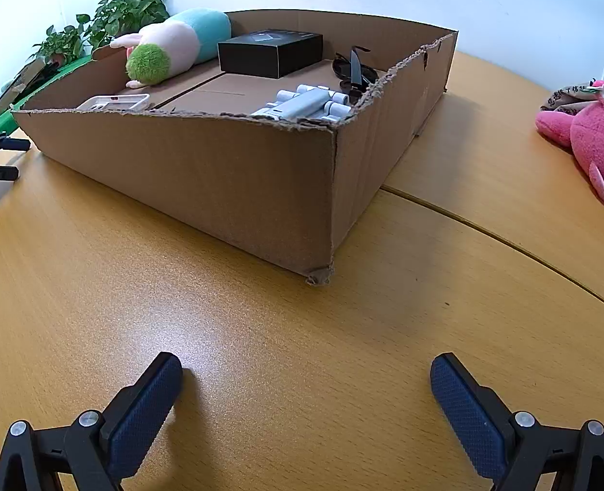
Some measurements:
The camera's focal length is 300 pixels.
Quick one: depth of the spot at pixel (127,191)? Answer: 18.0 centimetres.
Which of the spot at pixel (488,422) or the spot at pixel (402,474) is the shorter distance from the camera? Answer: The spot at pixel (488,422).
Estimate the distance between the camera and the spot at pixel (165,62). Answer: 33.0 centimetres.
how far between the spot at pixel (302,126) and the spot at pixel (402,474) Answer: 12.5 centimetres.
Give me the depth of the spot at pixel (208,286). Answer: 14.0 centimetres.
